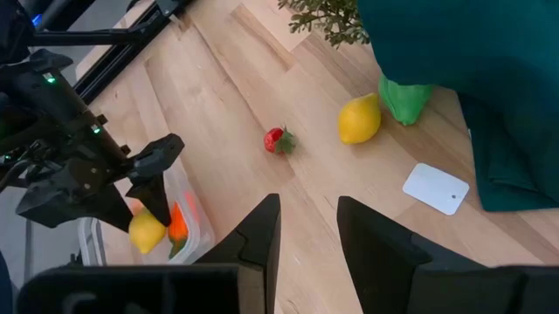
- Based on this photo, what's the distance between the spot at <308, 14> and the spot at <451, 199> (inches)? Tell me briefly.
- 8.3 inches or so.
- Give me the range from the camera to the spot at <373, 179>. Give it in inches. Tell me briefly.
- 11.7 inches, roughly.
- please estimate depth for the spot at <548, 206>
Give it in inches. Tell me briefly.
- Maybe 8.7 inches.
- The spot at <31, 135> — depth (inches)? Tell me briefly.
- 9.9 inches from the camera.
